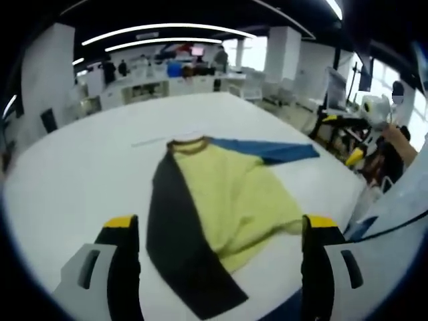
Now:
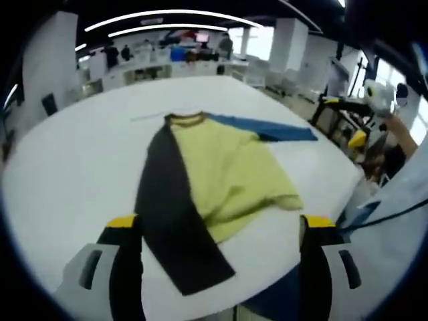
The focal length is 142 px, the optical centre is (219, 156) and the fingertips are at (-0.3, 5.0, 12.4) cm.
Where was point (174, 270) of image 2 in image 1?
[191, 300]
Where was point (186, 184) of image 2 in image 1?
[196, 219]
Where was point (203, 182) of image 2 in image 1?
[213, 215]
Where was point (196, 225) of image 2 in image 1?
[209, 259]
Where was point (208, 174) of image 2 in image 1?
[216, 206]
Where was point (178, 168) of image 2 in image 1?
[186, 200]
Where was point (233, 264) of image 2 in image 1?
[246, 290]
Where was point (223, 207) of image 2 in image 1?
[235, 238]
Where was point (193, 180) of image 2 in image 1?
[202, 213]
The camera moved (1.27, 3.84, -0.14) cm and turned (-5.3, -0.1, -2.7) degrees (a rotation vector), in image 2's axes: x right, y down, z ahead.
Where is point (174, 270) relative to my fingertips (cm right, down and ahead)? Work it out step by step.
In image 1: (191, 300)
Lens distortion: too large to triangulate
Depth ≈ 15.1 cm
Right of the camera ≈ -6.6 cm
Down from the camera ≈ 16.7 cm
From the fingertips = (right, down, depth) - fingertips = (-6.6, 16.7, 15.1) - (-0.3, 5.0, 12.4) = (-6.3, 11.7, 2.7) cm
Between the fingers? no
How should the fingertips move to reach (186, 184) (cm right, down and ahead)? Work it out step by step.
In image 1: (196, 219)
Lens distortion: too large to triangulate
Depth ≈ 23.2 cm
Right of the camera = (x - centre x) * depth / focal length = (186 - 219) * 23.2 / 142 = -5.4 cm
Down from the camera = (y - centre y) * depth / focal length = (184 - 156) * 23.2 / 142 = 4.6 cm
From the fingertips = (right, down, depth) - fingertips = (-5.4, 4.6, 23.2) - (-0.3, 5.0, 12.4) = (-5.1, -0.4, 10.8) cm
Between the fingers? no
